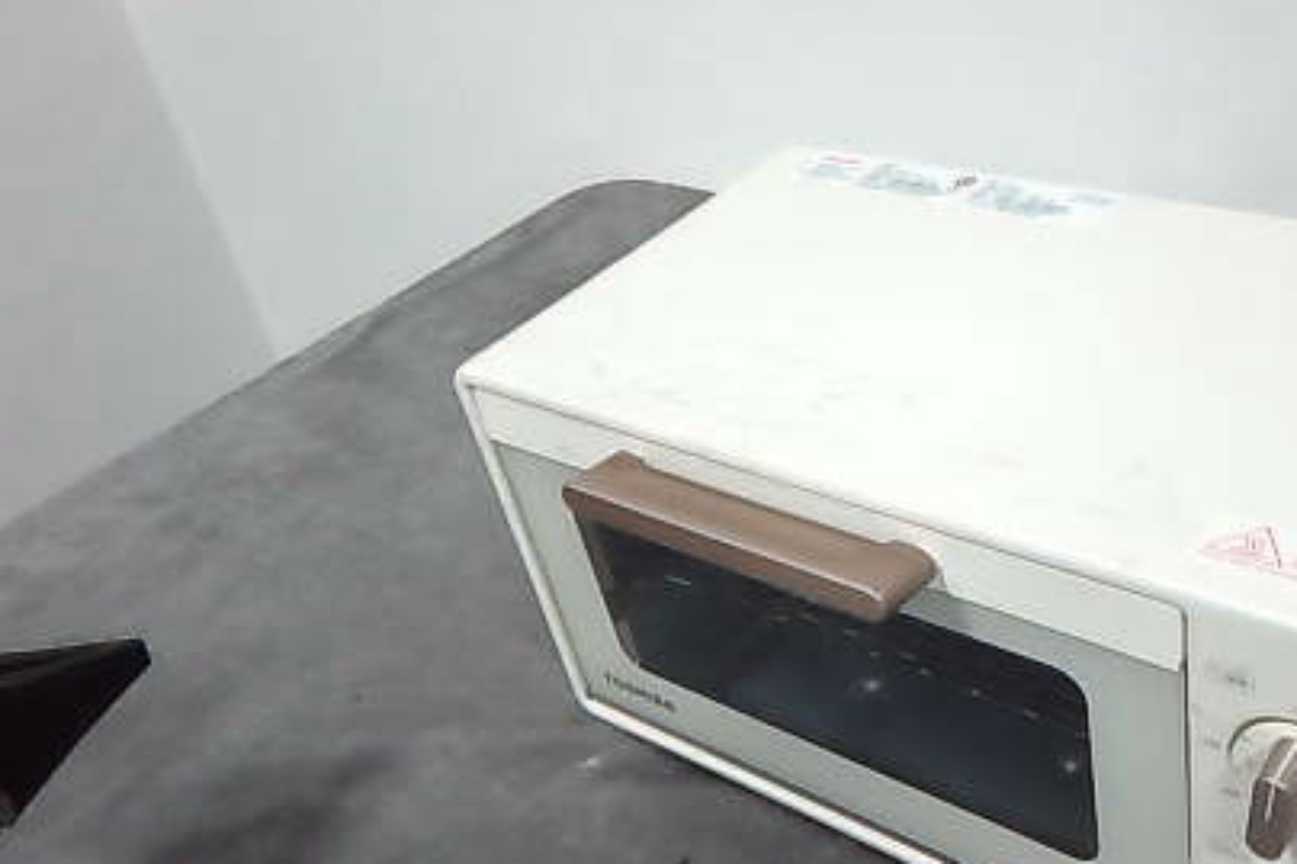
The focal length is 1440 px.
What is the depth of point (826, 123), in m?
1.010
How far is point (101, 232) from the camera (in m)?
1.556
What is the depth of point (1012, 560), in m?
0.410
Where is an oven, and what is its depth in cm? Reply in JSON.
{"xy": [1077, 570], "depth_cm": 39.7}
